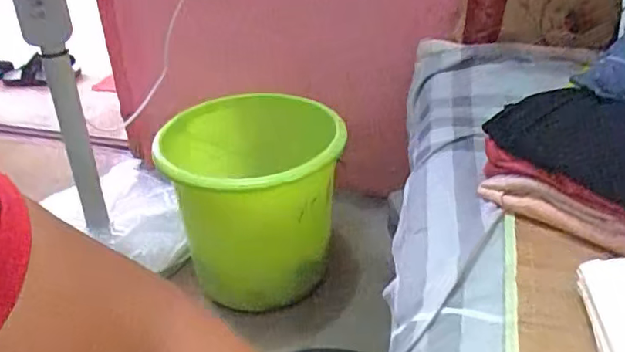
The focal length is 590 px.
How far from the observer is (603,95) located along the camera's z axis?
776 millimetres

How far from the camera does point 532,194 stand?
2.439ft

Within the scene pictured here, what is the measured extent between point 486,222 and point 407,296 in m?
0.166

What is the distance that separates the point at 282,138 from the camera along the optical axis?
1.124 meters

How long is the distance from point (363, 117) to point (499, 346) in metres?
1.050

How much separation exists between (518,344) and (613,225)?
0.642ft

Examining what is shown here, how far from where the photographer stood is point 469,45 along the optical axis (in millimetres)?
1103

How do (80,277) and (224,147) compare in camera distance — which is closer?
(80,277)

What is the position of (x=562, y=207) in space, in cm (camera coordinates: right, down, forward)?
(30.2, 3.7, 72.0)

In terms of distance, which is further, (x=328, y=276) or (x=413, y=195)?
(x=328, y=276)

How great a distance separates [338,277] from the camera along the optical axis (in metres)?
1.238

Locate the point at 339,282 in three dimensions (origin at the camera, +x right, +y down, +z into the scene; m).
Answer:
(0.056, 0.219, 1.230)

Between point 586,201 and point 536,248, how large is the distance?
8.1 centimetres

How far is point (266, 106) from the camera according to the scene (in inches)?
44.66

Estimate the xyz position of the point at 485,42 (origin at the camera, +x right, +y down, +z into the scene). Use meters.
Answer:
(0.331, -0.255, 1.117)

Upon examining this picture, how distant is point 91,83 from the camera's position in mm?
1920

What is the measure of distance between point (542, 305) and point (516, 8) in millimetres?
646

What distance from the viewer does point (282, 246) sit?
1.115m

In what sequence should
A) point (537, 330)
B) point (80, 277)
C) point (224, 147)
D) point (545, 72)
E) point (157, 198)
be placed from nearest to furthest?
point (80, 277) → point (537, 330) → point (545, 72) → point (224, 147) → point (157, 198)

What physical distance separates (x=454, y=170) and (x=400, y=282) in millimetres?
230

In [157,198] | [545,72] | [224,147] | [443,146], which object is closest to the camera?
[443,146]

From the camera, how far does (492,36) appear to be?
1128mm
